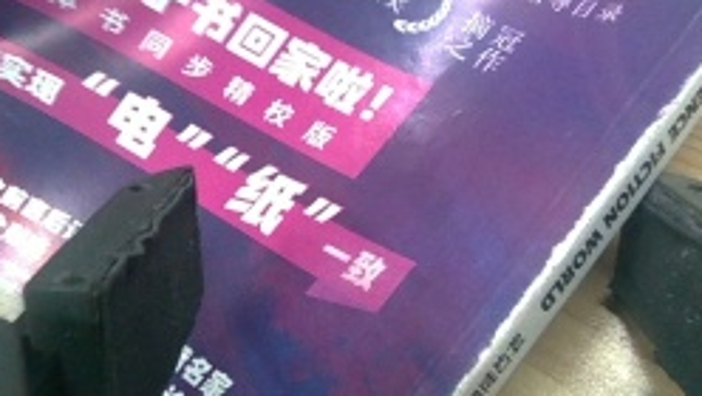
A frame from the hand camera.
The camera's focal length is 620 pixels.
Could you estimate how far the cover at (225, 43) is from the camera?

11.6 centimeters.

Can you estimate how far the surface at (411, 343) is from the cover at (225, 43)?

6.6 centimeters.

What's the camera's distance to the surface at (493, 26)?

11.3 centimeters.

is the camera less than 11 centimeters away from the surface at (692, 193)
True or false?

True.

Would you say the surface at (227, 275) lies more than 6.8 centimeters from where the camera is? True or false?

True.

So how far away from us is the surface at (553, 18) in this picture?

10.5 centimeters.

